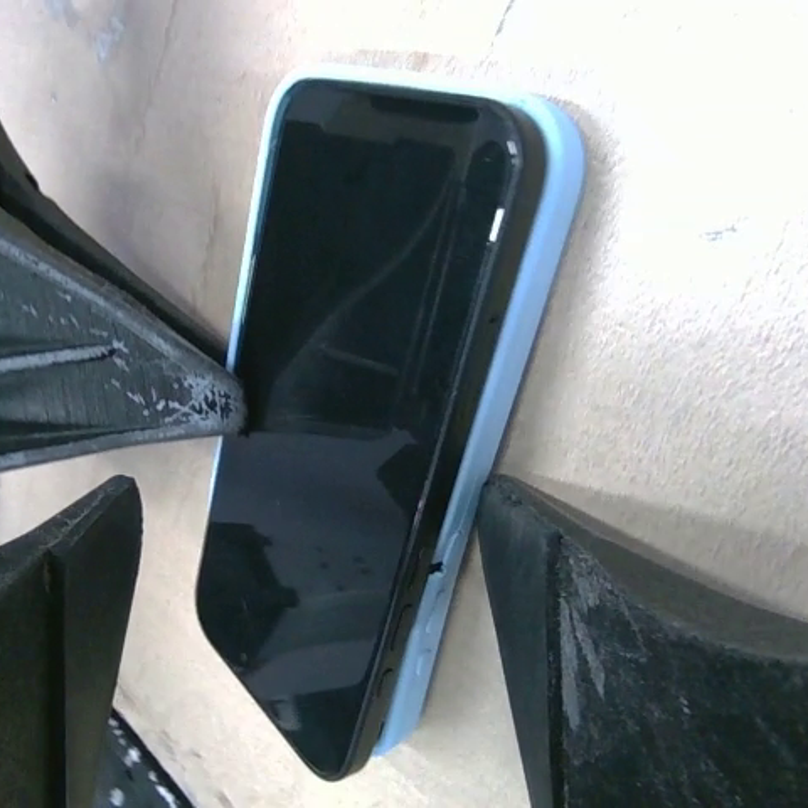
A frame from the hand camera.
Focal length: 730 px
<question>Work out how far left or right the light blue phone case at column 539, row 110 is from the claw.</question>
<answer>3.8 cm right, approximately.</answer>
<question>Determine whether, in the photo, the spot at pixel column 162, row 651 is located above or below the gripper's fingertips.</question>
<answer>The spot at pixel column 162, row 651 appears below the gripper's fingertips in the photo.</answer>
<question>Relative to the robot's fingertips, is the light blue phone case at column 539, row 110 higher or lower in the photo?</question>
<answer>The light blue phone case at column 539, row 110 is higher in the photo.</answer>
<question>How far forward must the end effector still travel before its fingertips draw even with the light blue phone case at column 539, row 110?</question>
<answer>3.2 cm from the fingertips.</answer>
